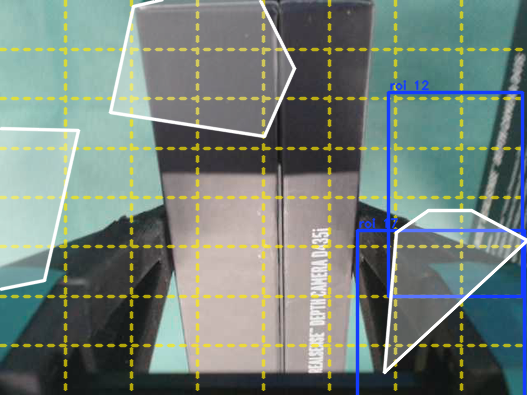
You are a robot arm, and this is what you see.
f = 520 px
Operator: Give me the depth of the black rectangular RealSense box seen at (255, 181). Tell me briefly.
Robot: 137mm from the camera.
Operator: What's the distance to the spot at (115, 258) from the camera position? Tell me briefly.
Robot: Roughly 114mm.
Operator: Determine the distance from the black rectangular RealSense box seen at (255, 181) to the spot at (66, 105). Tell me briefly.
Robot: 129mm or so.
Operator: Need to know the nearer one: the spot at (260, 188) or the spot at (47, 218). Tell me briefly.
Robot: That would be the spot at (260, 188).
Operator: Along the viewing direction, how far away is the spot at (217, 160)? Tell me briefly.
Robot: The spot at (217, 160) sits about 134mm away.
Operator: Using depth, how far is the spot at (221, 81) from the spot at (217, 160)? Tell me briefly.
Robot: The distance is about 20mm.
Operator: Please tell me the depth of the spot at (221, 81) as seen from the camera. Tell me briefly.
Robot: It's about 124mm away.
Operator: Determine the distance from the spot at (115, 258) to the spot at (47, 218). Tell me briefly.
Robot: They're about 162mm apart.
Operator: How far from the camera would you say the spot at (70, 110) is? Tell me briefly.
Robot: 230mm.
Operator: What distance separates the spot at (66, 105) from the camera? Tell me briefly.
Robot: Its depth is about 229mm.
